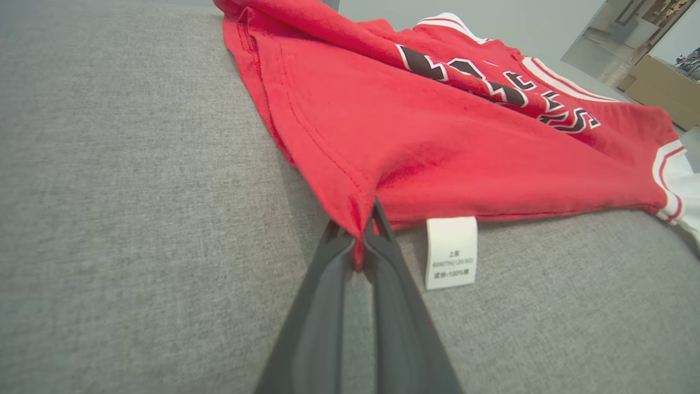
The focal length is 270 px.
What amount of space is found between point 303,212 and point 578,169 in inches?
8.22

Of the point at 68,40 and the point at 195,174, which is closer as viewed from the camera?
the point at 195,174

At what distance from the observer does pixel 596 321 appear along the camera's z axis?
0.131 metres

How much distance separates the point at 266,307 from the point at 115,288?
5.1cm

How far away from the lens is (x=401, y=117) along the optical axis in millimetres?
179

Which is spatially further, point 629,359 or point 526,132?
point 526,132

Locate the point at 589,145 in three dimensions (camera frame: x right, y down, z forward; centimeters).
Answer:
(21.6, -3.9, 23.1)

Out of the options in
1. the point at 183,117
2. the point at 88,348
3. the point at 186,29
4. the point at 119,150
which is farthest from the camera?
the point at 186,29

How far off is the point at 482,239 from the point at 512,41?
0.987 m

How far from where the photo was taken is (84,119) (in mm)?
126

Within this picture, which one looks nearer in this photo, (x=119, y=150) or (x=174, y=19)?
(x=119, y=150)

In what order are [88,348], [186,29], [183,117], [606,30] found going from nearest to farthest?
[88,348], [183,117], [186,29], [606,30]

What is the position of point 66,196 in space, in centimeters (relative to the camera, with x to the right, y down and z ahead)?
(-11.3, 0.3, 10.1)

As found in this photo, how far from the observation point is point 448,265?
11.8 centimetres

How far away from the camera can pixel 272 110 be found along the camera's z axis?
15.3 centimetres

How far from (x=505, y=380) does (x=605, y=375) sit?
0.198 ft

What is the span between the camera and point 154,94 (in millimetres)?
147

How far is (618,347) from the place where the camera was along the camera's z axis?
126mm

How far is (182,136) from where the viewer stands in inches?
5.23

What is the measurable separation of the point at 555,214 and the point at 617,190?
2.78 inches

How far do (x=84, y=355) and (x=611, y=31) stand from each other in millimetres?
5535

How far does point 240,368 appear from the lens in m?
0.084

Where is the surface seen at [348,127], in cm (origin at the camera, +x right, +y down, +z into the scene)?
(-0.1, -3.6, 15.7)
